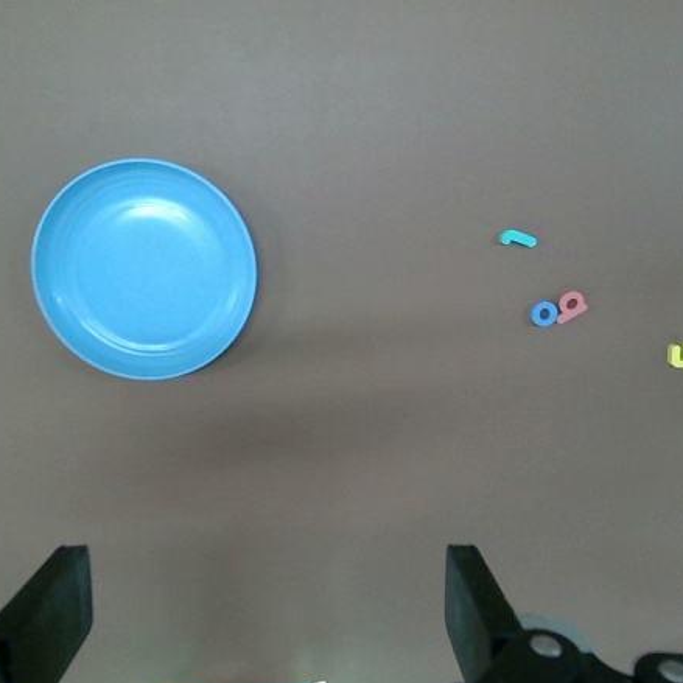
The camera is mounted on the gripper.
Q1. I'm curious how wide the blue plate is. Reply in plain English.
A1. I'd put it at 19.6 cm.

